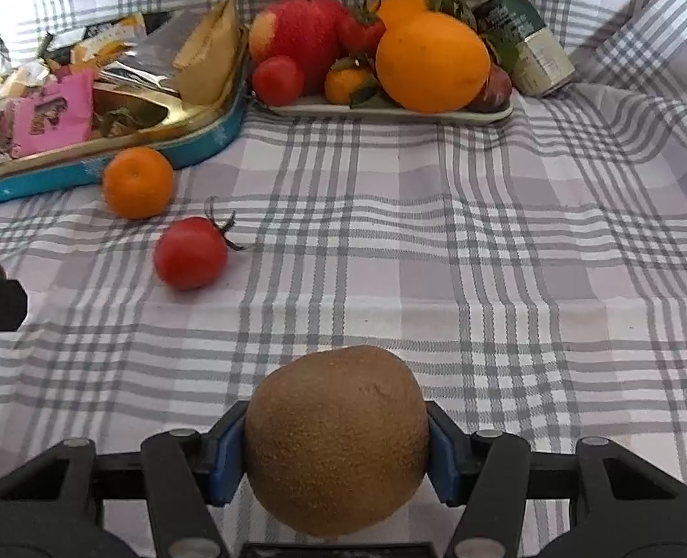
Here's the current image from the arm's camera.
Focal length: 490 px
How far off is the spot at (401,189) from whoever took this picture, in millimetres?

It's about 273 mm away.

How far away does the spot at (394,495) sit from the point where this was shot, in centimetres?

It's about 10.5 cm away.

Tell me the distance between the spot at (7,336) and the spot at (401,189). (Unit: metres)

Estimated: 0.236 m.

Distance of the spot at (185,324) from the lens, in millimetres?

That's 219 mm.

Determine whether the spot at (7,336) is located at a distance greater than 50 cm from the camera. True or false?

false

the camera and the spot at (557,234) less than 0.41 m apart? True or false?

true

